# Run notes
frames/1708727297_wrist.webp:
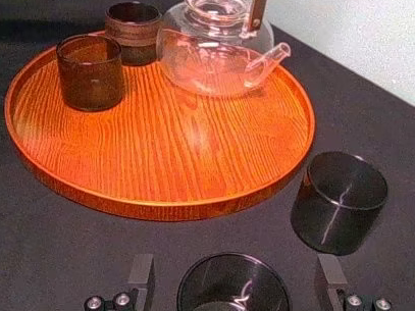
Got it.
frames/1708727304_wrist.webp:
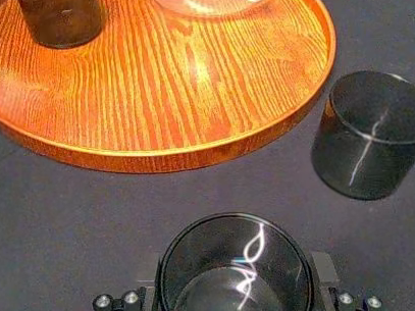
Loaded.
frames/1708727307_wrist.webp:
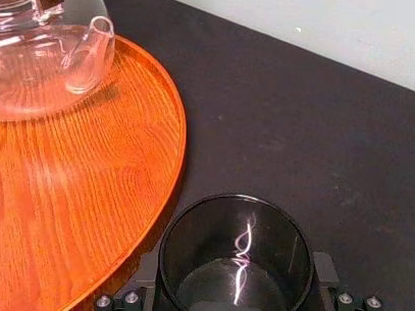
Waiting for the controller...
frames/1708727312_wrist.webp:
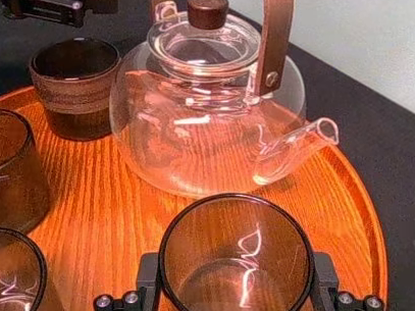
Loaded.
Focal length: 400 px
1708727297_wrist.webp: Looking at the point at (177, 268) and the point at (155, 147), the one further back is the point at (155, 147).
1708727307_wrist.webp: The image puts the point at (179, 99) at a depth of 31.5 centimeters.
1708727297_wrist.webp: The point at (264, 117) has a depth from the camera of 45.5 centimeters.
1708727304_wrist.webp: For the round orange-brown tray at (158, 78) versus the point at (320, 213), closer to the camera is the point at (320, 213).
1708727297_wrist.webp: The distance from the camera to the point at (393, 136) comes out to 46.1 centimeters.
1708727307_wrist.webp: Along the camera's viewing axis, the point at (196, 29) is 42.6 centimeters out.
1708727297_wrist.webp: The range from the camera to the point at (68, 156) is 37.7 centimeters.
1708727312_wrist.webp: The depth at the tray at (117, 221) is 27.1 centimeters.
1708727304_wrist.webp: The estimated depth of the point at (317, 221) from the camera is 25.2 centimeters.
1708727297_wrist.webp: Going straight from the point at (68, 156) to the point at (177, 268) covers 15.4 centimeters.
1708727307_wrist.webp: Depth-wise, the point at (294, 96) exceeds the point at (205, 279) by 13.9 centimeters.
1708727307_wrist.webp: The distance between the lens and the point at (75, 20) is 28.1 centimeters.
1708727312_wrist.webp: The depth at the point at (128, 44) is 47.4 centimeters.
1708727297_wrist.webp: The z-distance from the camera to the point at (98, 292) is 28.2 centimeters.
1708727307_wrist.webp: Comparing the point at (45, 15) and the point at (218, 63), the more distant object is the point at (218, 63).
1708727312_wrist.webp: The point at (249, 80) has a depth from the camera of 23.9 centimeters.
